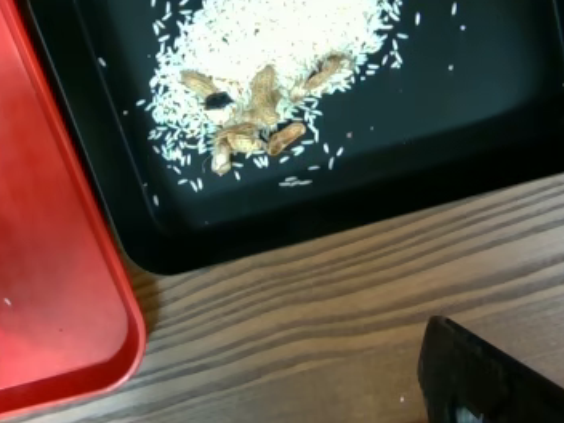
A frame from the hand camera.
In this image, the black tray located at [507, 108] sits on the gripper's right.
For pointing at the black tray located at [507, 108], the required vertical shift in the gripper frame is down.
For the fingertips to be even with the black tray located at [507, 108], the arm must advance 0.198 metres.
